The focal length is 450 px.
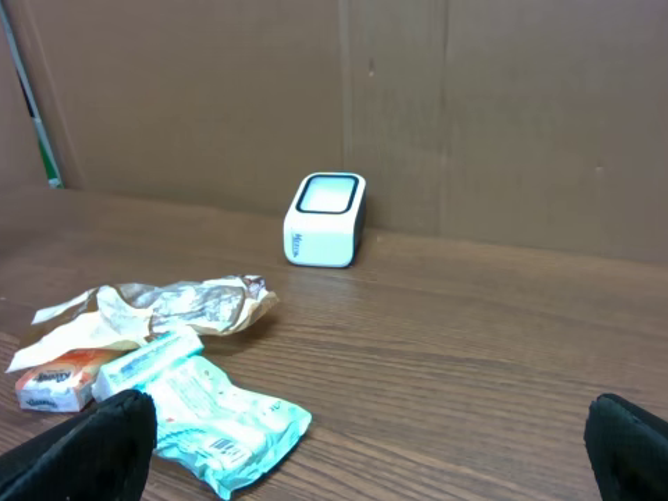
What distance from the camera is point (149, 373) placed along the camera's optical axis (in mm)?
351

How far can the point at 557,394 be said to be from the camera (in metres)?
0.345

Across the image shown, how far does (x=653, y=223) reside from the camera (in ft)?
1.662

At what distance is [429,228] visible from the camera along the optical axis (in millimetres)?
644

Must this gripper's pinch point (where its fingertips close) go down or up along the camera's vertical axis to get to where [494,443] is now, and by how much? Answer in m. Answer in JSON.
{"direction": "down", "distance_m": 0.101}

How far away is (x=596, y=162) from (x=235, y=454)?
492 millimetres

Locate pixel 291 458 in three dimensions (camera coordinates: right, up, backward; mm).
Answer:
(-28, -142, -312)

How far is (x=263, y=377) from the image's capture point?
1.279 ft

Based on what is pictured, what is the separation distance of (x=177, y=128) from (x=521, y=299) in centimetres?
61.9

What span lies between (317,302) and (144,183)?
1.787 feet

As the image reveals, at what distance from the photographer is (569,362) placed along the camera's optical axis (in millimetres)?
377

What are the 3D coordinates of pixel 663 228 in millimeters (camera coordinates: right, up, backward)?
(393, 26, -504)

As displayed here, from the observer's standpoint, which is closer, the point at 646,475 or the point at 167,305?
the point at 646,475

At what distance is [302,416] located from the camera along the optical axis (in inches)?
12.66

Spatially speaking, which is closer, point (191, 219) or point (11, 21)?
point (191, 219)

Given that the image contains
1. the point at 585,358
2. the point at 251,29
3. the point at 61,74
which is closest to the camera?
the point at 585,358

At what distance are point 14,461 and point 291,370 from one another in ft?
1.107

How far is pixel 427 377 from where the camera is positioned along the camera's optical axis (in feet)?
1.225

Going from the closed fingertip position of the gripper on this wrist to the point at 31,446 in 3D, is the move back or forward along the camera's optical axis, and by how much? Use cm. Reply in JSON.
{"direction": "back", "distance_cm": 2.2}

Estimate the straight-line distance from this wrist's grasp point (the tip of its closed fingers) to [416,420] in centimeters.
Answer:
26.2

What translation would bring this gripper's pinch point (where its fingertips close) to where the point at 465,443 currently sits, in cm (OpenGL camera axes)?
(8.5, -10.1, -21.6)

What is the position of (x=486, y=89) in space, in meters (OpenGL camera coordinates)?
(0.186, 0.196, -0.534)

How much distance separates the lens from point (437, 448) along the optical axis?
1.011 ft

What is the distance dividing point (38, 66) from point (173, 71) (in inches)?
12.93

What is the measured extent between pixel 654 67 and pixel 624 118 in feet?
0.190

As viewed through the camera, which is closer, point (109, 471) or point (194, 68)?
point (109, 471)

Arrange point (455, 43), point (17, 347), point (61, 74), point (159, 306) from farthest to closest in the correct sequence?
point (61, 74) → point (455, 43) → point (17, 347) → point (159, 306)
